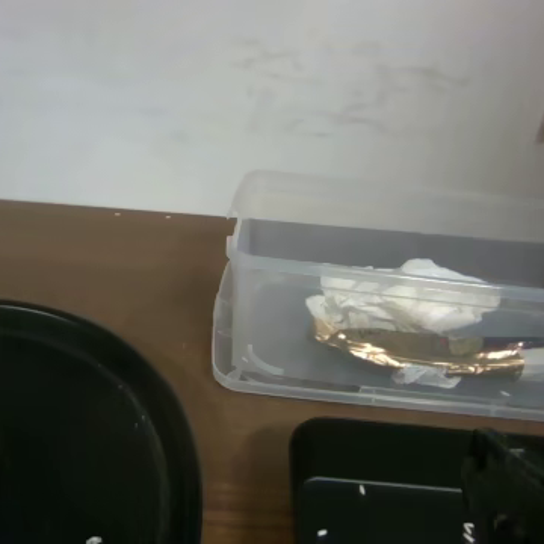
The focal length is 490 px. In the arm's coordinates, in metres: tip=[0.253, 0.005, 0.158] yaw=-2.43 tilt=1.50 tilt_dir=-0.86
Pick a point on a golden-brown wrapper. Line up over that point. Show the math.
Golden-brown wrapper: pixel (411, 351)
Spot straight below the gripper: below the picture
Error right in the picture: about 0.140 m
Error up in the picture: about 0.216 m
Picture right, in the arm's axes = (cos(yaw), sin(yaw)) = (cos(-2.43), sin(-2.43)) = (-0.757, -0.653)
Picture up, in the arm's axes = (-sin(yaw), cos(yaw)) = (0.653, -0.757)
Move = error right * picture right + error up * picture up = 0.140 * (-0.757, -0.653) + 0.216 * (0.653, -0.757) = (0.035, -0.255) m
New position = tip + move = (0.253, 0.005) + (0.035, -0.255) = (0.288, -0.250) m
Distance to move = sqrt(0.035^2 + (-0.255)^2) = 0.257 m
Lined up to begin with (within 0.02 m)? 0.257 >= 0.02, so no
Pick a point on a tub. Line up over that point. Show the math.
Tub: pixel (247, 327)
Spot straight below the gripper: below the picture
Error right in the picture: about 0.020 m
Error up in the picture: about 0.214 m
Picture right, in the arm's axes = (cos(yaw), sin(yaw)) = (cos(-2.43), sin(-2.43)) = (-0.757, -0.653)
Picture up, in the arm's axes = (-sin(yaw), cos(yaw)) = (0.653, -0.757)
Move = error right * picture right + error up * picture up = 0.020 * (-0.757, -0.653) + 0.214 * (0.653, -0.757) = (0.125, -0.175) m
New position = tip + move = (0.253, 0.005) + (0.125, -0.175) = (0.378, -0.170) m
Distance to move = sqrt(0.125^2 + (-0.175)^2) = 0.215 m
Lined up to begin with (within 0.02 m)? 0.215 >= 0.02, so no
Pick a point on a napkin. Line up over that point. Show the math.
Napkin: pixel (404, 296)
Spot straight below the gripper: below the picture
Error right in the picture: about 0.116 m
Error up in the picture: about 0.197 m
Picture right, in the arm's axes = (cos(yaw), sin(yaw)) = (cos(-2.43), sin(-2.43)) = (-0.757, -0.653)
Picture up, in the arm's axes = (-sin(yaw), cos(yaw)) = (0.653, -0.757)
Move = error right * picture right + error up * picture up = 0.116 * (-0.757, -0.653) + 0.197 * (0.653, -0.757) = (0.041, -0.225) m
New position = tip + move = (0.253, 0.005) + (0.041, -0.225) = (0.294, -0.220) m
Distance to move = sqrt(0.041^2 + (-0.225)^2) = 0.229 m
Lined up to begin with (within 0.02 m)? 0.229 >= 0.02, so no
